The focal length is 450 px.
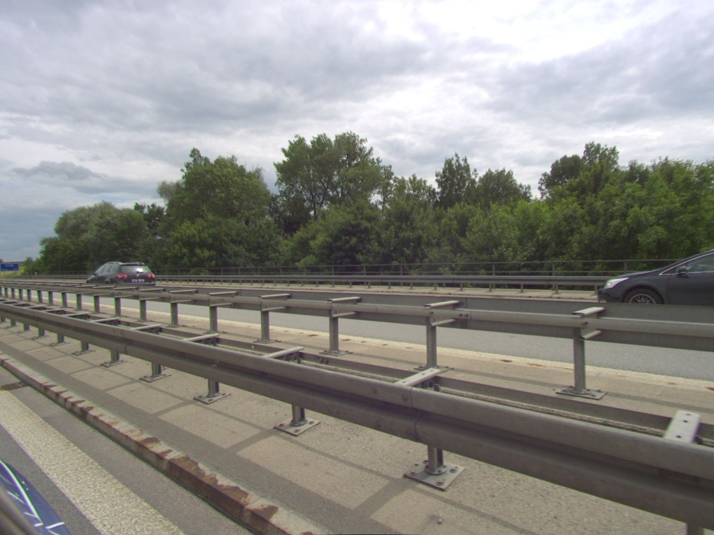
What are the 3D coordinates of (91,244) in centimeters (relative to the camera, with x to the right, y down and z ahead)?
(-4359, -372, 7461)

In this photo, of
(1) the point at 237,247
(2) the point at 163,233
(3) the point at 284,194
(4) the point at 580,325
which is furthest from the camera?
(3) the point at 284,194

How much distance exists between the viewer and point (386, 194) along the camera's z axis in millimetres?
70573

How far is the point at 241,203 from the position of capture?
2526 inches

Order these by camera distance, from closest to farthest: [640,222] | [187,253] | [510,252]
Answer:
[640,222] → [510,252] → [187,253]

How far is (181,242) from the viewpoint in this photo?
5674 centimetres

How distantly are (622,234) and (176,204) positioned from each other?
230ft

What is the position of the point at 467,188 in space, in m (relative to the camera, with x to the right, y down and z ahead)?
(13.23, -9.21, 53.14)

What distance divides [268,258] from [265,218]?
9.93 m

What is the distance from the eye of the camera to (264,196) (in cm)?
6865

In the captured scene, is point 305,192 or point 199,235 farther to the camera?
point 305,192

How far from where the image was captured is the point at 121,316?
30.1 feet

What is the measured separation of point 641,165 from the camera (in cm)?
3524

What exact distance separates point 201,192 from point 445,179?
34742 millimetres

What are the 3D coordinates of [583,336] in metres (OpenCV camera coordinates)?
(1.70, 0.50, 3.27)

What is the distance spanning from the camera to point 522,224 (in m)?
31.1

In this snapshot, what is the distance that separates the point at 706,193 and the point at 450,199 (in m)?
28.2

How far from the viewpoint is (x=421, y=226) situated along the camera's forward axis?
32.5 metres

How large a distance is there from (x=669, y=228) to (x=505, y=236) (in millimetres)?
8726

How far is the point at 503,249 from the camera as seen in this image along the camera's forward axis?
27132 mm

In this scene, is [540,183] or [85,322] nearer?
[85,322]

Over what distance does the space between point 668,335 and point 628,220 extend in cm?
2426

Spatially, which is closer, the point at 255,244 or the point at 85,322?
the point at 85,322
